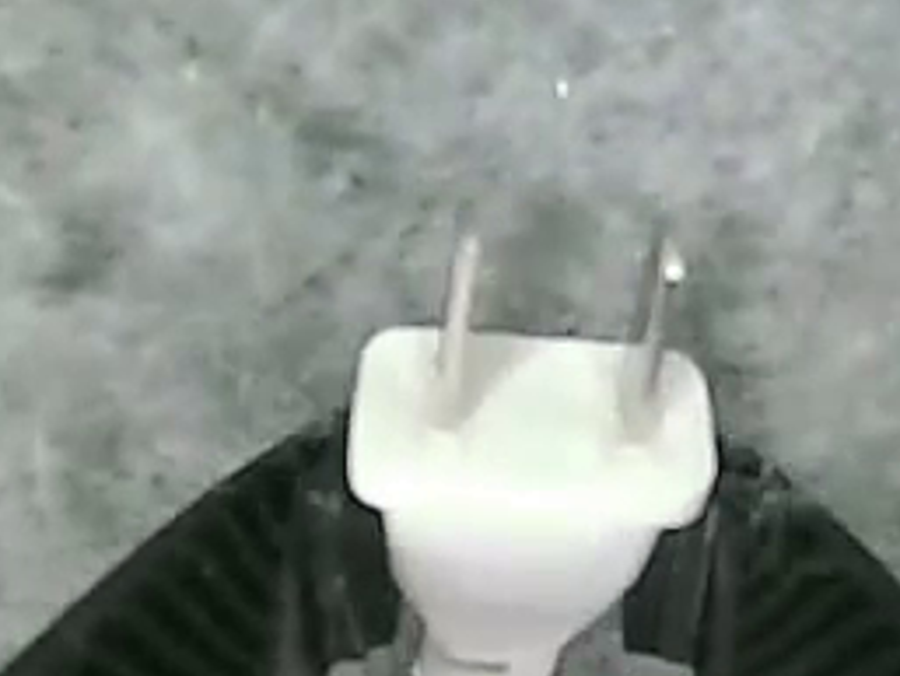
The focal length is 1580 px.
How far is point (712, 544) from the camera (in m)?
0.113
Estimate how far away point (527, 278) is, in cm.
11.3
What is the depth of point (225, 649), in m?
0.100
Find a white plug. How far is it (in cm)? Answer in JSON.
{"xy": [523, 464], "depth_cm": 10.6}
